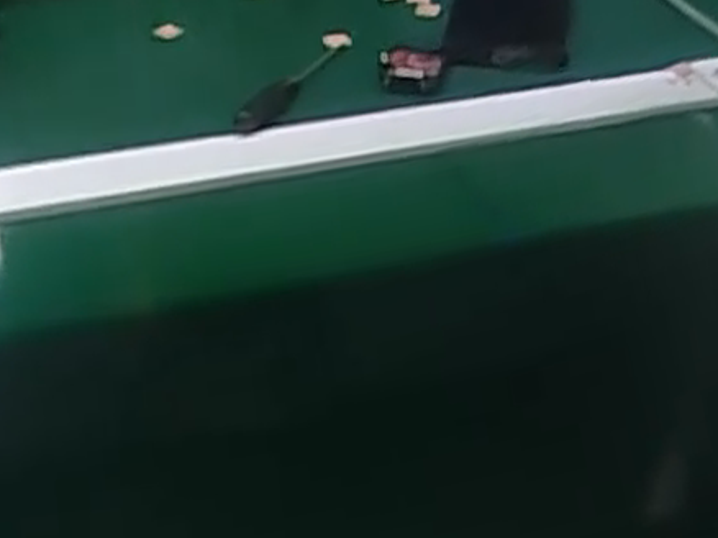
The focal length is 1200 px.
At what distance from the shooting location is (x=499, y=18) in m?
0.78

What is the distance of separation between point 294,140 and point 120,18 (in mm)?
208

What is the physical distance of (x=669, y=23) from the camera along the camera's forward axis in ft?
2.68

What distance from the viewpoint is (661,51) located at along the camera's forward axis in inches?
30.50

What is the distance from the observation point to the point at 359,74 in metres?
0.72

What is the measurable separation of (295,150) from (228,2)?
0.736 ft

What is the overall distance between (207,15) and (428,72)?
0.18 metres

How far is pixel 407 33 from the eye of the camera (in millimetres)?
792

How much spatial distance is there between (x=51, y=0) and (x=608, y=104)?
37.2cm

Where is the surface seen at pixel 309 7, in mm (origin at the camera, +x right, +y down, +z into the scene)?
(-34, -179, 833)

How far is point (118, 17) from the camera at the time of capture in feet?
2.64

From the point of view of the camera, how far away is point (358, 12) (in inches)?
32.50

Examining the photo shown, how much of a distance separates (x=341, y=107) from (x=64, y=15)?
0.709 feet

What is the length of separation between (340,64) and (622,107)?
0.17 meters

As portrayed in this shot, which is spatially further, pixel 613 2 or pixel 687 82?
pixel 613 2

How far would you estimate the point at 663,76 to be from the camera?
2.386 feet

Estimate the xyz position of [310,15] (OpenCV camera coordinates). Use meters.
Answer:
(-0.032, -0.172, 0.825)

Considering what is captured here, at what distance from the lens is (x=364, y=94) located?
70.4 cm

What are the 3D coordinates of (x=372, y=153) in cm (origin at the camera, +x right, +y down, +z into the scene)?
(0.8, -6.3, 66.0)

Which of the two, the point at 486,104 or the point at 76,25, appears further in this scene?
the point at 76,25
